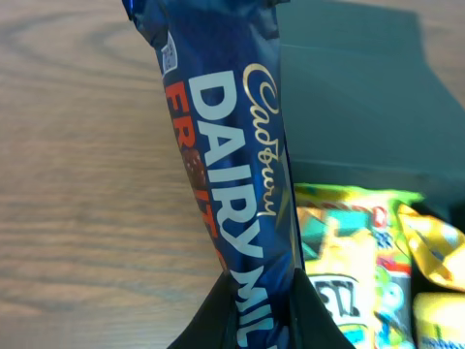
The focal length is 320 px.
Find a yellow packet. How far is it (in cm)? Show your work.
Position in the image: (450, 257)
Edge pixels: (436, 283), (461, 232)
Apparent size = √((461 − 436)² + (283 − 232)²) = 57 px
Real size ≈ 4.5 cm
Distance = focal length × real size ÷ apparent size = 320 × 4.5 ÷ 57 = 25.3 cm
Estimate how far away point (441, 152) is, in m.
0.240
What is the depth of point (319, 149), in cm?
22.3
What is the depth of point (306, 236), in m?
0.244
